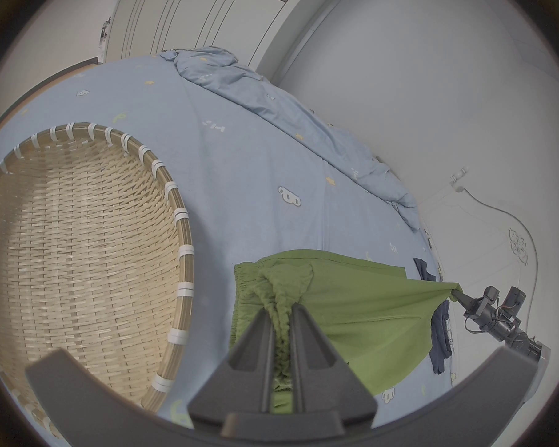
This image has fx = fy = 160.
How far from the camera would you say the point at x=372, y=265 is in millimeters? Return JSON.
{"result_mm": 307}

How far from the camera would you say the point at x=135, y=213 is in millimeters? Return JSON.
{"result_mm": 122}

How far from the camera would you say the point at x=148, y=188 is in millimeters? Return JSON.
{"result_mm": 127}

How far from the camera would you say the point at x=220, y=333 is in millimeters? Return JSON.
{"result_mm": 133}

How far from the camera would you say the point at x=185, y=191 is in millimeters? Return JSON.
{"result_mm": 191}

